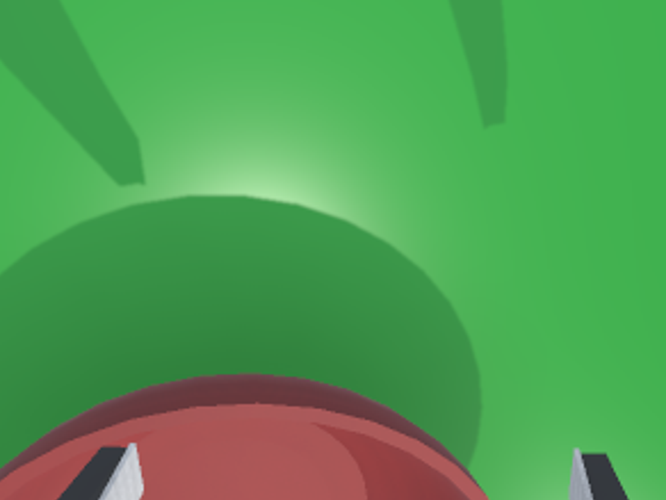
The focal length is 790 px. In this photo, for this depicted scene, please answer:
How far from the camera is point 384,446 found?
0.179 metres

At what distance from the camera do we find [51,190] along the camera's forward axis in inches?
6.27

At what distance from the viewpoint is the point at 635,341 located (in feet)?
0.622

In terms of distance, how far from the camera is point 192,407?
134mm

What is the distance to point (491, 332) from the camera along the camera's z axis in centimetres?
18.4

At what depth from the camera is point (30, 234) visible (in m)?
0.163

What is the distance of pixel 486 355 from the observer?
0.186 metres

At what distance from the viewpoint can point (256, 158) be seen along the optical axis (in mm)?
161
